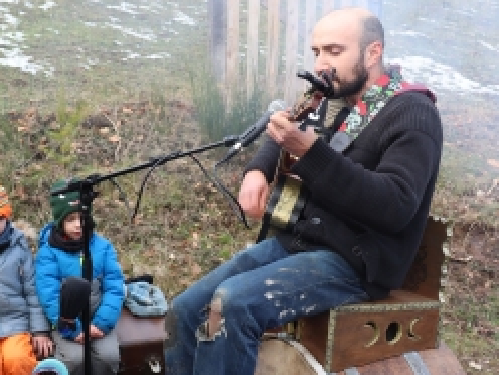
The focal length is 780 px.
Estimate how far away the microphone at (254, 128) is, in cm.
263.3
